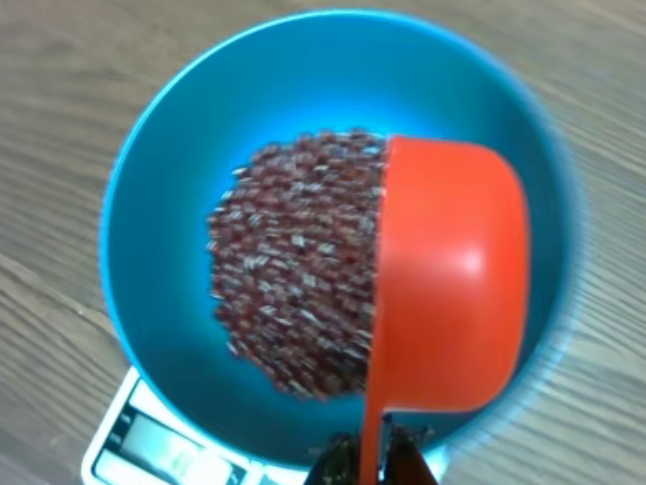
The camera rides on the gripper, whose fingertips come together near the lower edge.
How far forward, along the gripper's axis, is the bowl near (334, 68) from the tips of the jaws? About 0.164 metres
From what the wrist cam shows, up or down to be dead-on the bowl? Up
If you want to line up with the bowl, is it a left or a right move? Left
